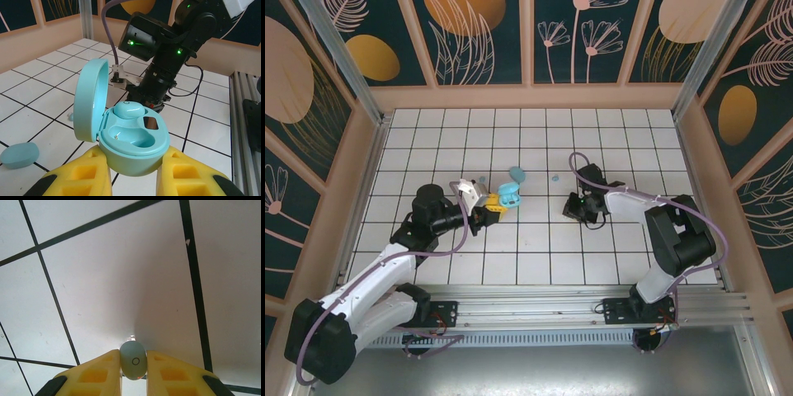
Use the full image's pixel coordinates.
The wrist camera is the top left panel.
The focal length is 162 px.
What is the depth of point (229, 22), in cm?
24.0
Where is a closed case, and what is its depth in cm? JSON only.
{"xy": [19, 154], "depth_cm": 29.0}
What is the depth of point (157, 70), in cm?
29.9
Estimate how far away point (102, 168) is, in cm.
6.8
